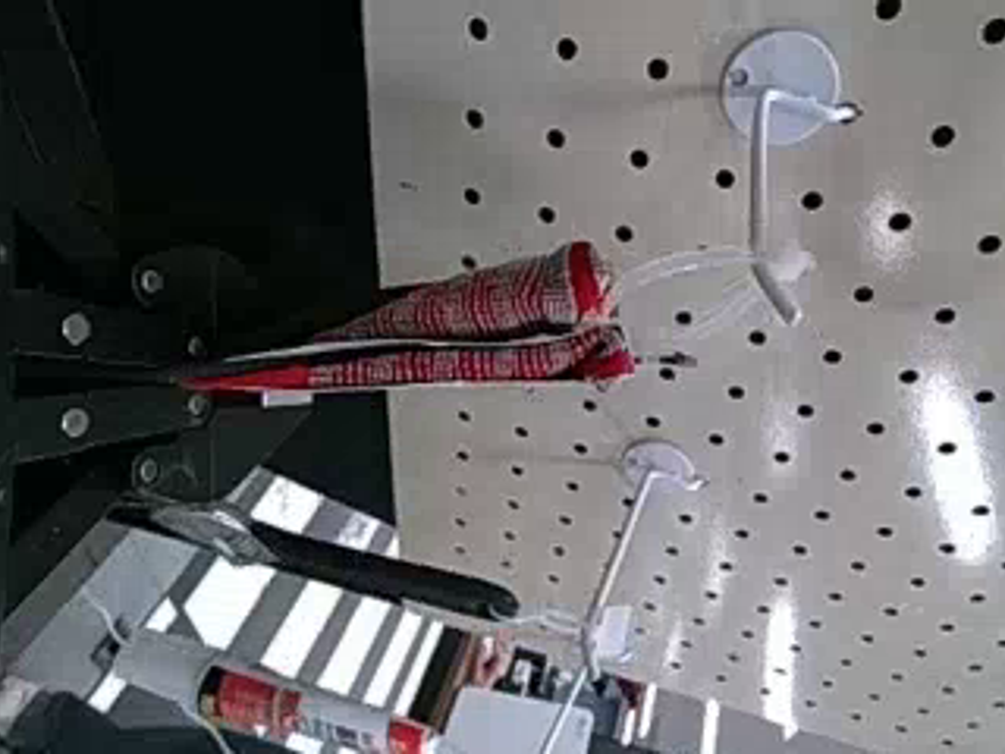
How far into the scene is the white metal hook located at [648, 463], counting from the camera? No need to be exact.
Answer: Estimated at 31cm.
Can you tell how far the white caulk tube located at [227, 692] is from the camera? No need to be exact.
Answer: The depth is 37cm.
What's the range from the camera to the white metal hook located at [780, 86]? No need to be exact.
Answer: 20cm from the camera.
